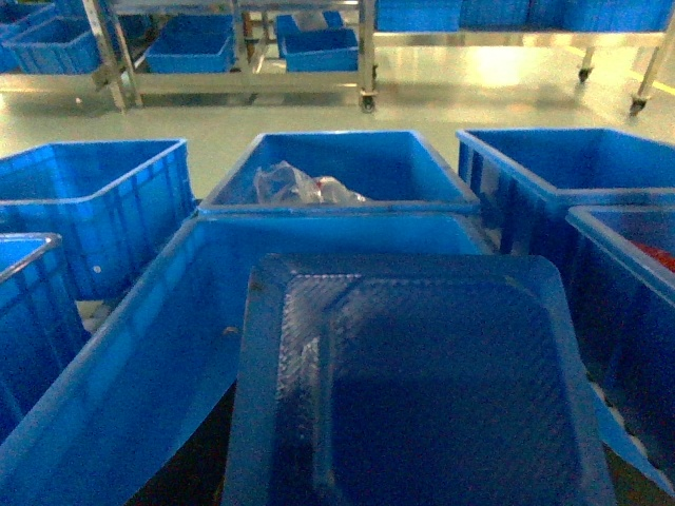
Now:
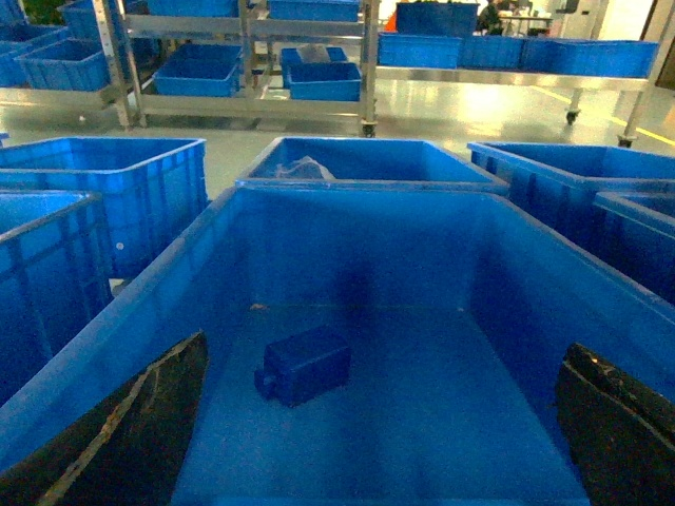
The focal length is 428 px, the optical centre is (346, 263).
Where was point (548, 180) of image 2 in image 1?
[526, 189]
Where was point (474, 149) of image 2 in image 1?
[461, 139]
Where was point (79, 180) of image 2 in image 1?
[49, 211]
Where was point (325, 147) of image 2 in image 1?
[308, 142]
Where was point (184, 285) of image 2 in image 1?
[124, 357]
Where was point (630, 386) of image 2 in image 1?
on the gripper
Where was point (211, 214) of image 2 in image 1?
[162, 262]
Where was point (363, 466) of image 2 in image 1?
out of view
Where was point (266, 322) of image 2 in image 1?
[236, 348]
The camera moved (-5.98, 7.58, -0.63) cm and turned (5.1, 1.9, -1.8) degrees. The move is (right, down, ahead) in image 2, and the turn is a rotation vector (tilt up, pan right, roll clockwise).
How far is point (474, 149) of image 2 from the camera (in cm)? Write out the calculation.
Same point in image 1: (461, 139)
Lens distortion: small
Corrected for the turn = (461, 139) rotated by (-5.1, -1.9, 1.8) degrees = (447, 184)
Parallax in y = 184 - 149 = 35 px
Pixels from centre = 184 - 263 = -79 px
Depth = (focal length · move down - pixels from centre · move ahead) / parallax = (428 · 7.58 - (-79) · (-0.63)) / 35 = (3244.24 - 49.77) / 35 = 3194.47 / 35 = 91.3 cm
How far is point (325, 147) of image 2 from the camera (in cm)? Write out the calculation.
Same point in image 1: (308, 142)
Lens distortion: small
Corrected for the turn = (308, 142) rotated by (-5.1, -1.9, 1.8) degrees = (298, 181)
Parallax in y = 181 - 147 = 34 px
Pixels from centre = 181 - 263 = -82 px
Depth = (focal length · move down - pixels from centre · move ahead) / parallax = (428 · 7.58 - (-82) · (-0.63)) / 34 = (3244.24 - 51.66) / 34 = 3192.58 / 34 = 93.9 cm
